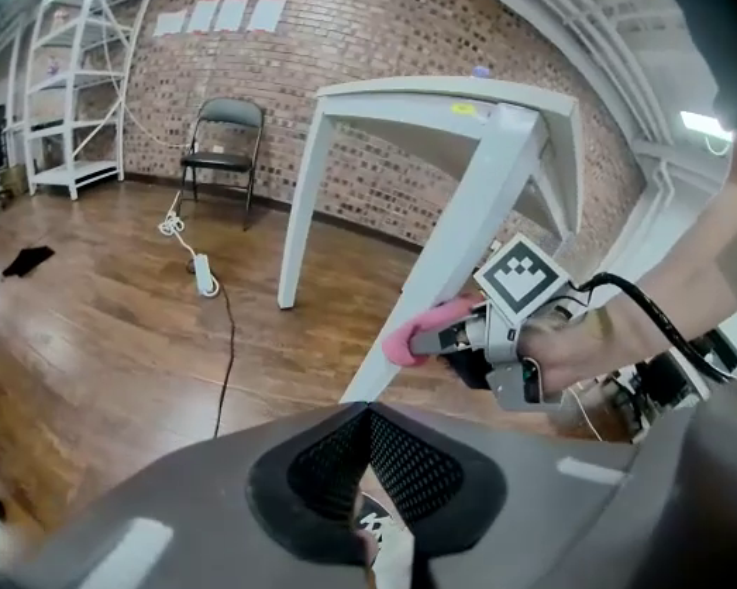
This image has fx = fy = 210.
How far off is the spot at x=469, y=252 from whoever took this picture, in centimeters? about 23.1 cm
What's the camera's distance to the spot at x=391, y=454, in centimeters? about 8.5 cm
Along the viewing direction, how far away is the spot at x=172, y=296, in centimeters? about 63.5 cm
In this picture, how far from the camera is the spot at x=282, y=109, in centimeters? about 117.9 cm
